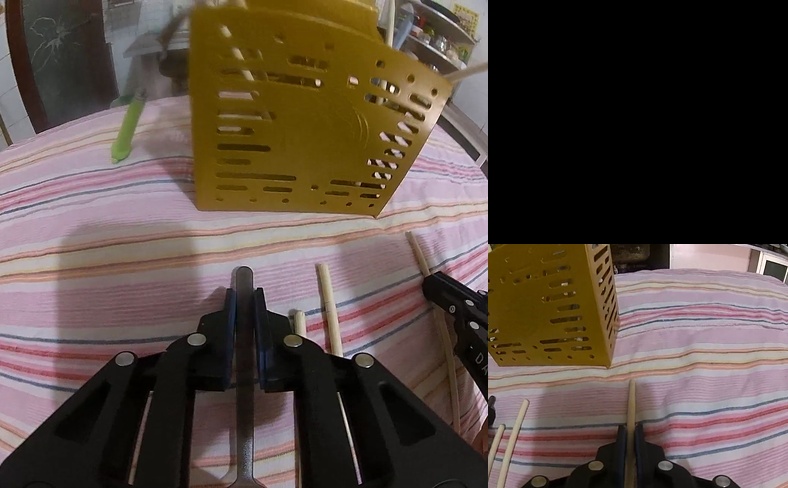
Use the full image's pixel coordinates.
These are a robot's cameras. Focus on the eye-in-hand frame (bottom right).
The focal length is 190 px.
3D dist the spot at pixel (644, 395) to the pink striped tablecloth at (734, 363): 0.092 meters
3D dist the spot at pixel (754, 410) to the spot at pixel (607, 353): 0.138 meters
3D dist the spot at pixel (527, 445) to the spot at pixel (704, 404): 0.145 meters
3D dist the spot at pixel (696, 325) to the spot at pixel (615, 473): 0.177 meters
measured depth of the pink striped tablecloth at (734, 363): 0.161 meters
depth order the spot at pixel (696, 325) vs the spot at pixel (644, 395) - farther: the spot at pixel (696, 325)
